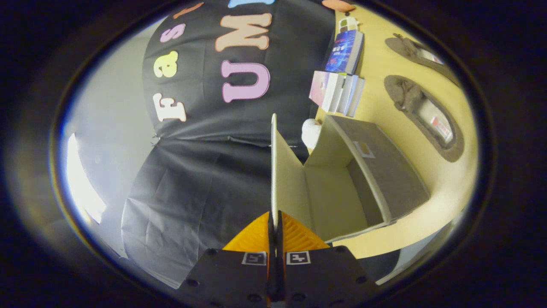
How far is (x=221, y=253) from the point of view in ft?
0.20

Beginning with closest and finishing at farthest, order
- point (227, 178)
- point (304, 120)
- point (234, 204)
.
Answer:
point (234, 204)
point (227, 178)
point (304, 120)

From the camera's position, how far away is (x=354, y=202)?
12.99 inches

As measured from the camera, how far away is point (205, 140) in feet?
3.29

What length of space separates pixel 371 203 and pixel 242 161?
78.6 centimetres

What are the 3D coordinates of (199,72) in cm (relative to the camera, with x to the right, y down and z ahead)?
(-49.5, -63.7, 61.9)

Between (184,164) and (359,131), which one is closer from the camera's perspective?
(359,131)

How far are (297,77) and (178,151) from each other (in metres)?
1.00

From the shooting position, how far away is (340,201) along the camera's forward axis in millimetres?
332

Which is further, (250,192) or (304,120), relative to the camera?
(304,120)

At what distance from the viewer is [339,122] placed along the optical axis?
0.835 feet

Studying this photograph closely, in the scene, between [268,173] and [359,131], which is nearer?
[359,131]

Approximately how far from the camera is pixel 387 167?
172mm

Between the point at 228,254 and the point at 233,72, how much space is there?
0.93m

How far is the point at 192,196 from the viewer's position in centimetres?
64.3

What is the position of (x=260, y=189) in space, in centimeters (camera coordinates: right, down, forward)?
(-8.9, 18.9, 75.5)

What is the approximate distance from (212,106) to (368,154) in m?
0.96

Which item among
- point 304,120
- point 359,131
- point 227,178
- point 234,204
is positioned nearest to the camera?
point 359,131

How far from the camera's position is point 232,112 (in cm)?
87.7

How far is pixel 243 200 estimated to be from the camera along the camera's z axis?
691 millimetres

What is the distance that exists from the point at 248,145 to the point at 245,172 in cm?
28.4

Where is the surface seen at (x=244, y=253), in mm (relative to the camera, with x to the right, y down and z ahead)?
(-20, 64, 64)

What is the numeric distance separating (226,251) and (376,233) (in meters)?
0.37
